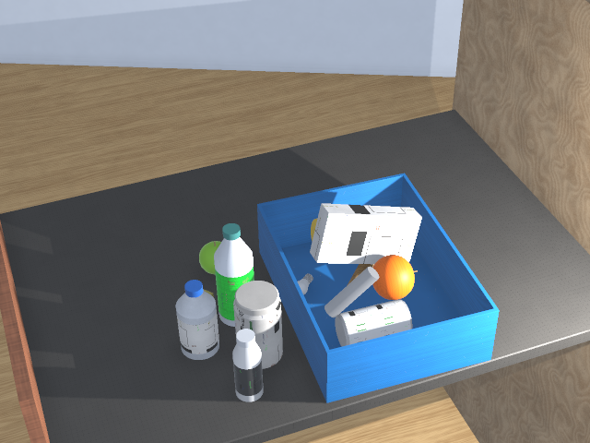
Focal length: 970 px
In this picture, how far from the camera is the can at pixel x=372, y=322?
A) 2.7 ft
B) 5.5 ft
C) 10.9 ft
B) 5.5 ft

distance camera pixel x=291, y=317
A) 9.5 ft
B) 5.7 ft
B) 5.7 ft

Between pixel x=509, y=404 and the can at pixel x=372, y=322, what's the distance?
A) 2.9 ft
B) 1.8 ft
A) 2.9 ft

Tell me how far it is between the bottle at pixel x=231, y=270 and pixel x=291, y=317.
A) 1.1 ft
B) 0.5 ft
B) 0.5 ft

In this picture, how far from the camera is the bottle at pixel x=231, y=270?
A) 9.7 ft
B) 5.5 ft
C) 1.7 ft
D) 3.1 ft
B) 5.5 ft

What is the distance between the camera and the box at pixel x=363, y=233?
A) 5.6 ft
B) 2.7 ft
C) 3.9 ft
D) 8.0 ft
A) 5.6 ft

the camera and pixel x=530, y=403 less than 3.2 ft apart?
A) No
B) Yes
A) No

